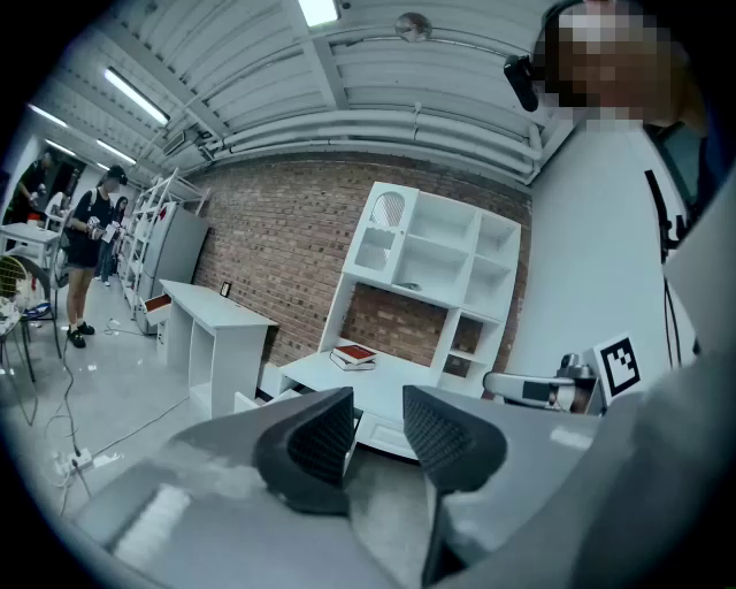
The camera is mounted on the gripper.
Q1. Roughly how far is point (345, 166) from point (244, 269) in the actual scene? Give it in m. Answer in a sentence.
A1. Taking depth into account, point (345, 166) and point (244, 269) are 1.42 meters apart.

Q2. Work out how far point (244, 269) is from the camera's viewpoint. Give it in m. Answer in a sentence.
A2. The camera is separated from point (244, 269) by 1.49 meters.

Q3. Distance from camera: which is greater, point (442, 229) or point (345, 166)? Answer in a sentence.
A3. Checking point (442, 229) against point (345, 166), the farther from the camera turns out to be point (345, 166).

